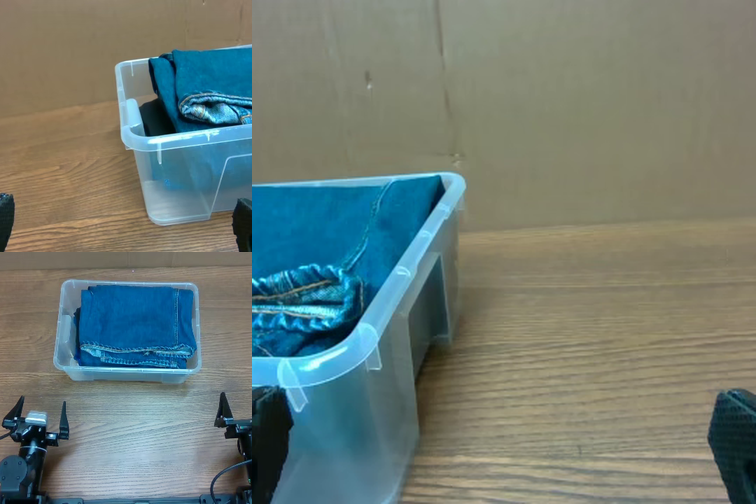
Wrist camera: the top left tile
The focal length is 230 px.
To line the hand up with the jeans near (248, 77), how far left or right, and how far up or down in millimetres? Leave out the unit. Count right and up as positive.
161, 1
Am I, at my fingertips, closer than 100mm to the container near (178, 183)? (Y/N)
N
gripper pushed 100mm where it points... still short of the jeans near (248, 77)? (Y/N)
Y
